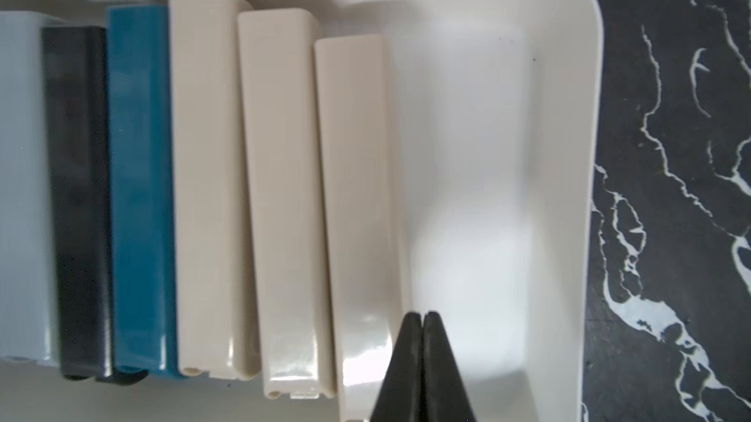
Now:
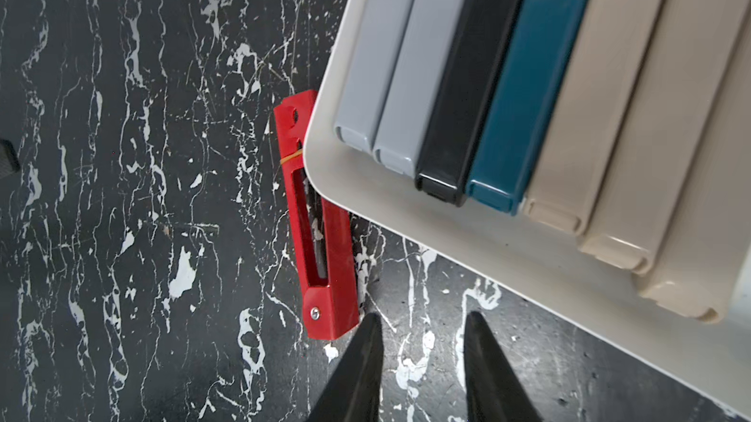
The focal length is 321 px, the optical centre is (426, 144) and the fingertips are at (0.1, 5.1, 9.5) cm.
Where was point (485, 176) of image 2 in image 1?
[131, 353]
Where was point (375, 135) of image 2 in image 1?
out of view
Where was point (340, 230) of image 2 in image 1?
out of view
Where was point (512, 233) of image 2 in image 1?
[205, 392]
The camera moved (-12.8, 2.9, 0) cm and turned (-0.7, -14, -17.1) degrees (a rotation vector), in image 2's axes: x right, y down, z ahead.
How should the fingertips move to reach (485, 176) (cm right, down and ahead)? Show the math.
In image 1: (131, 353)
Lens distortion: small
Corrected for the turn = (131, 353) rotated by (0.7, 14, 17.1) degrees = (215, 243)
Parallax in x = 215 - 485 = -270 px
Pixels from centre = 215 - 426 = -211 px
Depth = (focal length × move right - pixels from centre × move ahead) / parallax = (321 × (-12.8) - (-211) × 0) / (-270) = (-4108.8 - 0) / (-270) = -4108.8 / (-270) = 15.2 cm
Right of the camera = (x - centre x) × depth / focal length = (485 - 426) × 15.2 / 321 = 2.8 cm
Down from the camera = (y - centre y) × depth / focal length = (176 - 144) × 15.2 / 321 = 1.5 cm
Offset = (right, down, depth) - fingertips = (2.8, 1.5, 15.2) - (0.1, 5.1, 9.5) = (2.7, -3.6, 5.7) cm
Between the fingers? no
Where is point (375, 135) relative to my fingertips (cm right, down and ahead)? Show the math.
In image 1: out of view, so can't triangulate
Depth by eye ≈ 17.7 cm
Right of the camera = (x - centre x) × depth / focal length = (375 - 426) × 17.7 / 321 = -2.8 cm
Down from the camera = (y - centre y) × depth / focal length = (135 - 144) × 17.7 / 321 = -0.5 cm
Offset = (right, down, depth) - fingertips = (-2.8, -0.5, 17.7) - (0.1, 5.1, 9.5) = (-2.9, -5.6, 8.2) cm
Between the fingers? no
